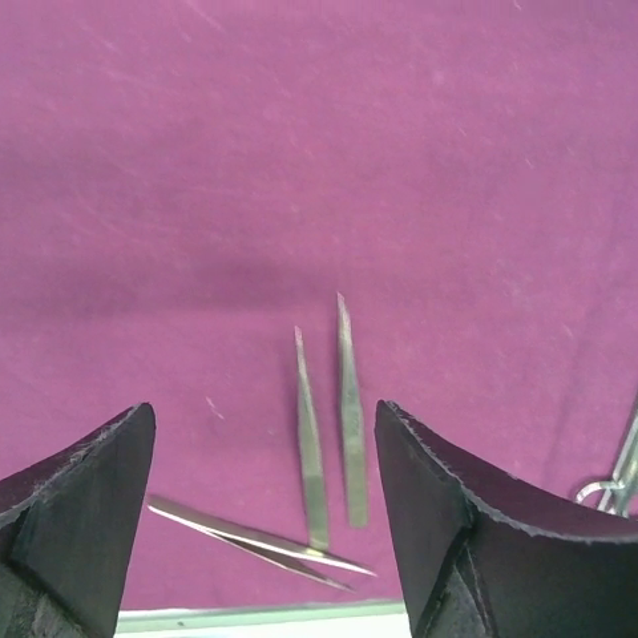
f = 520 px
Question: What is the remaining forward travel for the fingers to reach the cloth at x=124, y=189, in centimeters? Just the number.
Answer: 9.7

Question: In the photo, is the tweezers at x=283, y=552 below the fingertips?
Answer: yes

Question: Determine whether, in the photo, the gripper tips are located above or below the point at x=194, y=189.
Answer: below

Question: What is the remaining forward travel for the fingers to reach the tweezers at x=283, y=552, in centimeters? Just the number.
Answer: 1.2

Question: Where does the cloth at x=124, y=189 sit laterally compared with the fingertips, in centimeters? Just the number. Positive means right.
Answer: -5.9

